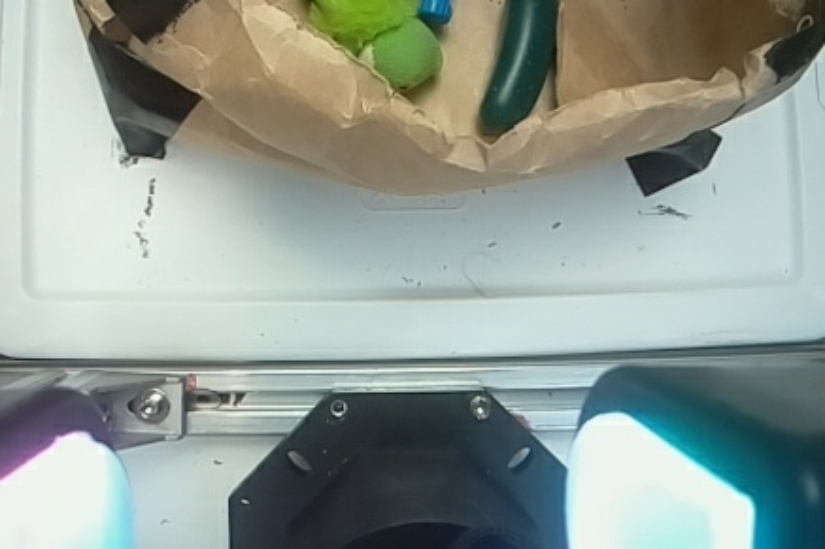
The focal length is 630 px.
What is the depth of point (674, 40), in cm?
27.5
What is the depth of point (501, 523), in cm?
19.8
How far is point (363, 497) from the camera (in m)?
0.214
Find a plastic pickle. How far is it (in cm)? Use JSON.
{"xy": [521, 53], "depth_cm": 25.9}
